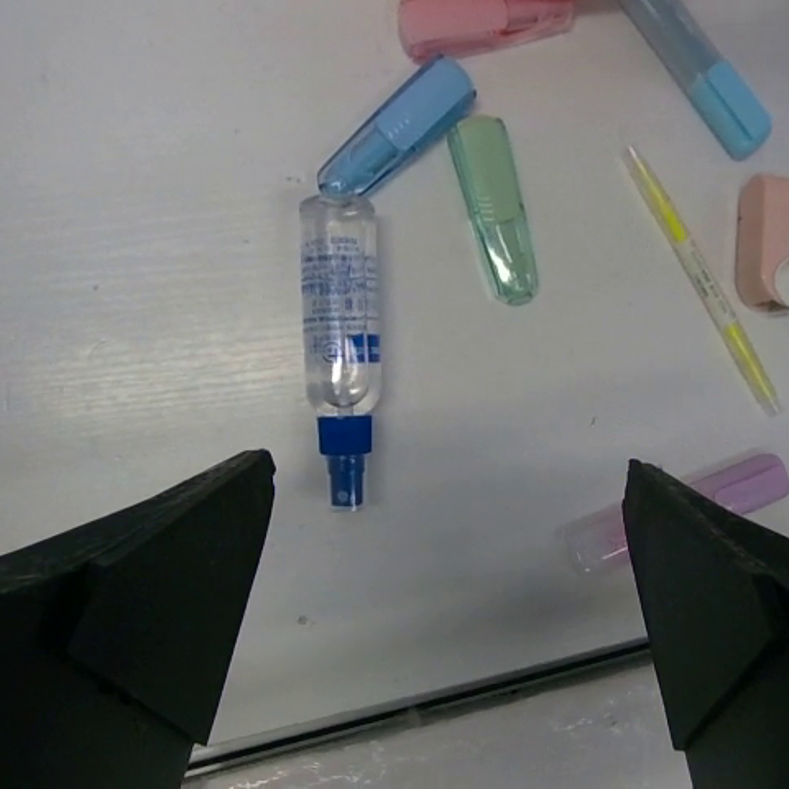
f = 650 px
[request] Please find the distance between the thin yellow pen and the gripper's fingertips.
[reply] Approx. 22.5 centimetres.
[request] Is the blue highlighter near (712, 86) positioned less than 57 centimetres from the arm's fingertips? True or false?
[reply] True.
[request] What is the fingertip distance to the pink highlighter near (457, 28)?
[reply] Approx. 22.9 centimetres.
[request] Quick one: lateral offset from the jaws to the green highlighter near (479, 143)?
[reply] Right: 0.8 centimetres.
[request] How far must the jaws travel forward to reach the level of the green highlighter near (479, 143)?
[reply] Approx. 18.9 centimetres.
